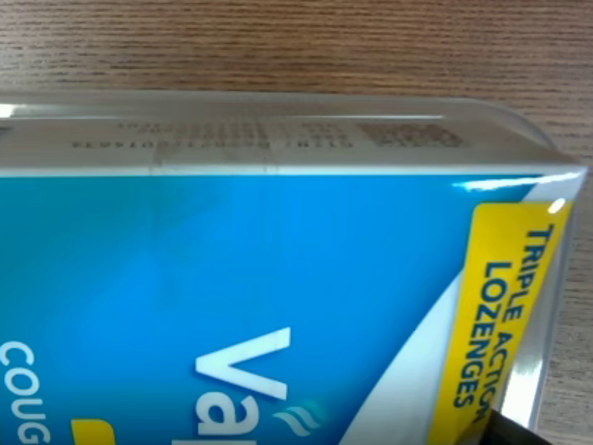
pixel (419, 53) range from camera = 173 millimetres
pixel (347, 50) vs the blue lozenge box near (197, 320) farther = pixel (347, 50)
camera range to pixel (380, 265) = 57 millimetres
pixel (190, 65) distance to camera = 169 millimetres
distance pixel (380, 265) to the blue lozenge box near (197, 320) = 22 millimetres
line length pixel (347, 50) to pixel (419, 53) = 25 millimetres
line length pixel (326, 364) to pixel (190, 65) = 138 millimetres
